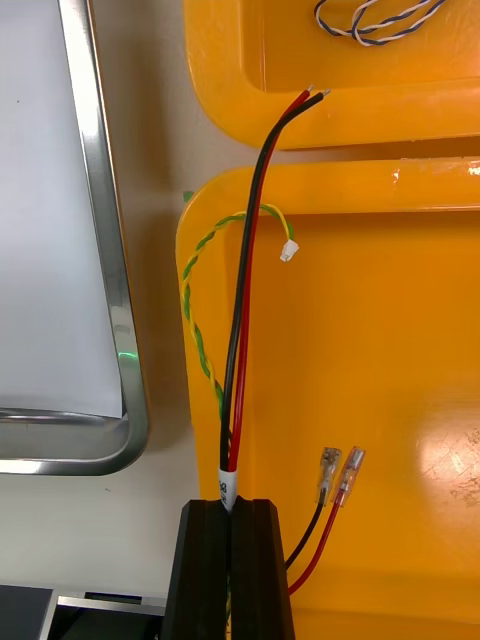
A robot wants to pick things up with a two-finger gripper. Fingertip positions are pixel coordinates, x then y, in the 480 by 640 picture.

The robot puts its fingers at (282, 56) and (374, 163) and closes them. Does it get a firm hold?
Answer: No

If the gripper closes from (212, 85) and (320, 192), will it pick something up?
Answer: Yes

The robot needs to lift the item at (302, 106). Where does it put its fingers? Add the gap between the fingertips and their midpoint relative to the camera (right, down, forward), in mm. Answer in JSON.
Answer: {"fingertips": [[225, 63], [340, 184]], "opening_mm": 46, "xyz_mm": [15, -55, 111]}

